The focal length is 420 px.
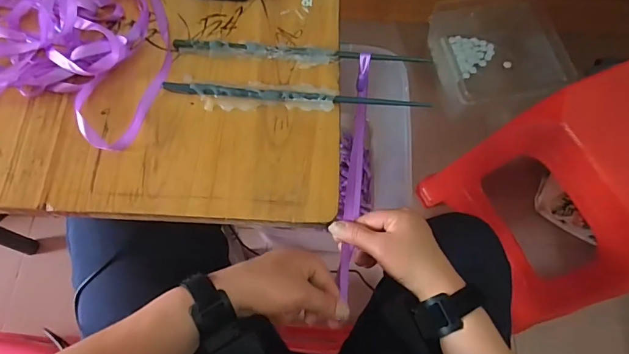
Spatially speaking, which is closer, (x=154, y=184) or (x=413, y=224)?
(x=154, y=184)

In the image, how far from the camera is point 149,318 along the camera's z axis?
350 mm

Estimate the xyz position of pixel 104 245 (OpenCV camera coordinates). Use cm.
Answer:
(-23.9, 7.8, 46.6)

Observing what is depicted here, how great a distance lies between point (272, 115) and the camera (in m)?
0.373

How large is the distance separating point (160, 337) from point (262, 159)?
0.172 metres

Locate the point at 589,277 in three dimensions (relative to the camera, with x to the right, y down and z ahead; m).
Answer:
(0.488, 0.180, 0.780)

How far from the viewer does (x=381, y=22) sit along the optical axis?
1343 millimetres

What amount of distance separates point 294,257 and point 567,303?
664 millimetres

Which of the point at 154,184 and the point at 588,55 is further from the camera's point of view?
the point at 588,55

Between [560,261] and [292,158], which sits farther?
[560,261]

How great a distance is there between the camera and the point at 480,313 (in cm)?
41.1

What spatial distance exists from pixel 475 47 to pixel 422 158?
1.243ft

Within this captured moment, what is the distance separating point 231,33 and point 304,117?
113 millimetres

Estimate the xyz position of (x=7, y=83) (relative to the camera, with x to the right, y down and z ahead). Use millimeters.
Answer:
(-262, -80, 346)

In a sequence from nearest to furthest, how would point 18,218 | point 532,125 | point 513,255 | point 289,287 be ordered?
point 289,287
point 532,125
point 513,255
point 18,218

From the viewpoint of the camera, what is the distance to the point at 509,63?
1.295 metres

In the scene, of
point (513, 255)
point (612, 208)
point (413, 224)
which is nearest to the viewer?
point (413, 224)

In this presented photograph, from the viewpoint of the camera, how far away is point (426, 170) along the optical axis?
1.287 metres

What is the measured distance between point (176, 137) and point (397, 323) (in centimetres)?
28.7

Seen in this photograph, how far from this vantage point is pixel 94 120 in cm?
35.5

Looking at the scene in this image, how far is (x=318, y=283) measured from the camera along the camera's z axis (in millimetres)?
429

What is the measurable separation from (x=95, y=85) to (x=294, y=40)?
18.7 centimetres

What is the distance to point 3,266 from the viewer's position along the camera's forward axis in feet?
3.308
